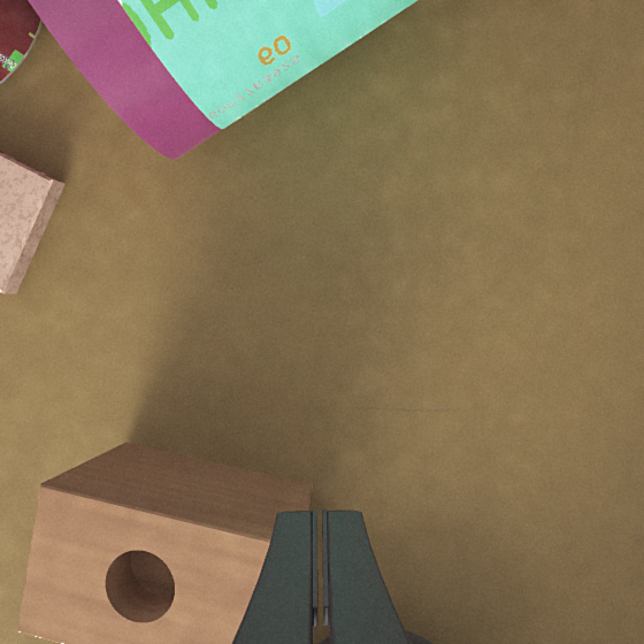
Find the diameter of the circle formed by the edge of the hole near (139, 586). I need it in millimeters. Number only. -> 18
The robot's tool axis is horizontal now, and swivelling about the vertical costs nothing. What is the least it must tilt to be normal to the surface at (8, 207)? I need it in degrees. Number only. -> 90
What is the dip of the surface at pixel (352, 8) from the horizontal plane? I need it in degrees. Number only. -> 79
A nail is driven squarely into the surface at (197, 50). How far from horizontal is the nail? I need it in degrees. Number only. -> 33
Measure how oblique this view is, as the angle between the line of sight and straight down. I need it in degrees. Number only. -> 8
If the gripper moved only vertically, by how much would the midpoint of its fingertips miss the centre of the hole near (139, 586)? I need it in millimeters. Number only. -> 58
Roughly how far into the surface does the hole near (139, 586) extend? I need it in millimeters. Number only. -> 13
